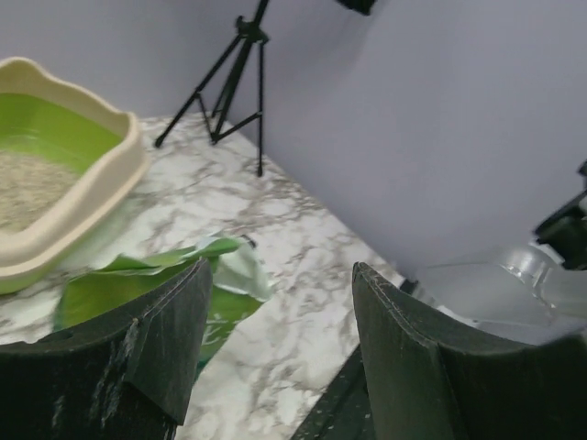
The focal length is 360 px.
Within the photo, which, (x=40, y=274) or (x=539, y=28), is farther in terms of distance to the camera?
(x=539, y=28)

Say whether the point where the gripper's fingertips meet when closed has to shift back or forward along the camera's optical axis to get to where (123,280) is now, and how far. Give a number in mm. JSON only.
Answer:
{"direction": "forward", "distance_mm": 138}

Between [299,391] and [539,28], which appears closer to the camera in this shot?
[299,391]

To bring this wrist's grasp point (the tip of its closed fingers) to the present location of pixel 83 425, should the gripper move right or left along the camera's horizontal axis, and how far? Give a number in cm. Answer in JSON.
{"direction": "left", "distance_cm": 3.2}

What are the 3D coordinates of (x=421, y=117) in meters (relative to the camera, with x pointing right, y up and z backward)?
(0.273, 0.232, -0.778)

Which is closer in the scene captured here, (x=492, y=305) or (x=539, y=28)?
(x=492, y=305)

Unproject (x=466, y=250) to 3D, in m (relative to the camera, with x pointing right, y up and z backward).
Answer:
(0.395, -0.061, -0.828)

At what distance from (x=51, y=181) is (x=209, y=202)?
281 millimetres

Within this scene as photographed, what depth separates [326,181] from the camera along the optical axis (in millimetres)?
966

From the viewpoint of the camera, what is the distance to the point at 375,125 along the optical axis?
33.09 inches

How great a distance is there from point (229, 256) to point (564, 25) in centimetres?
68.4

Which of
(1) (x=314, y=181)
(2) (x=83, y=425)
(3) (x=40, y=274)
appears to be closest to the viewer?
(2) (x=83, y=425)

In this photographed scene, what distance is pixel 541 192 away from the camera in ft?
2.31

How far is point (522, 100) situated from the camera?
668 millimetres

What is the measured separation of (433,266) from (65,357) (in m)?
0.89

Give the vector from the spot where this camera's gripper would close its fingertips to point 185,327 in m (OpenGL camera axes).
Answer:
(-0.029, -0.014, 0.034)

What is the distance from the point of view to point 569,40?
604 mm

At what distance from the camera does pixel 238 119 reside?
1.06m

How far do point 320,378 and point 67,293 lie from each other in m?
0.44

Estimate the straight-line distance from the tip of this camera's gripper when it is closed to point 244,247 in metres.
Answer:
0.20

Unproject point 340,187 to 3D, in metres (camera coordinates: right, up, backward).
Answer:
(0.118, 0.097, -0.948)

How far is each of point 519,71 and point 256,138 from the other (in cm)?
64.9

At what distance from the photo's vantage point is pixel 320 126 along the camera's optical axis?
3.017 feet

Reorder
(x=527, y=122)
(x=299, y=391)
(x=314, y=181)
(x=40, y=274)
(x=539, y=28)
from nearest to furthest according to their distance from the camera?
(x=40, y=274) < (x=299, y=391) < (x=539, y=28) < (x=527, y=122) < (x=314, y=181)

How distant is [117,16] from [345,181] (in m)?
0.60

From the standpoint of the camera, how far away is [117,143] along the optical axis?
0.64 m

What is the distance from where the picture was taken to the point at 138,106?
33.04 inches
